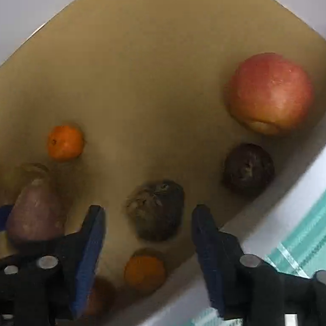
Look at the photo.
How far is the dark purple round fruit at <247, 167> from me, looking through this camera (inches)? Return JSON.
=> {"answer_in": 7.5}
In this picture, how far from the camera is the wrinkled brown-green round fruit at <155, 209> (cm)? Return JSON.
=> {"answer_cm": 20.2}
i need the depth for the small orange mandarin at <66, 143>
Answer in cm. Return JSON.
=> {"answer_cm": 20.8}
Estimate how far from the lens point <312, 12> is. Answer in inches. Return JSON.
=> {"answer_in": 8.2}
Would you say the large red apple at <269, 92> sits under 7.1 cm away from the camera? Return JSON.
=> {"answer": false}
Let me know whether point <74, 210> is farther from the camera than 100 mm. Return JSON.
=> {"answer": true}
